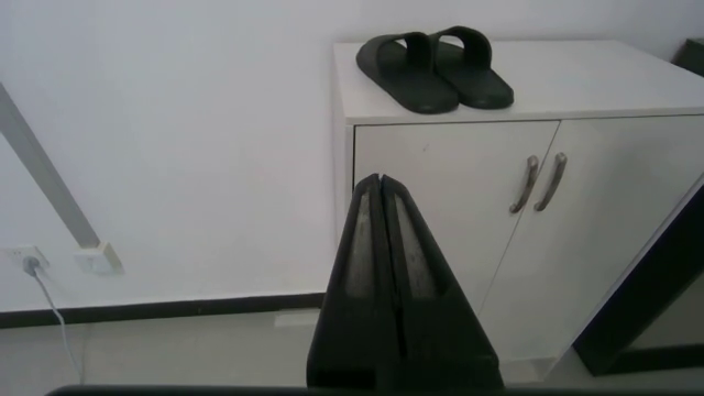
Which one is closer to the lens, pixel (220,95) or pixel (518,163), in this image? Answer in JSON.
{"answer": "pixel (518,163)"}
Tell me if pixel (619,81) is farther away than pixel (646,297). Answer in JSON.
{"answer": false}
What is the direct line distance between pixel (646,297) and pixel (50,62)? [inches] Answer in JSON.
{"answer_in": 41.9}
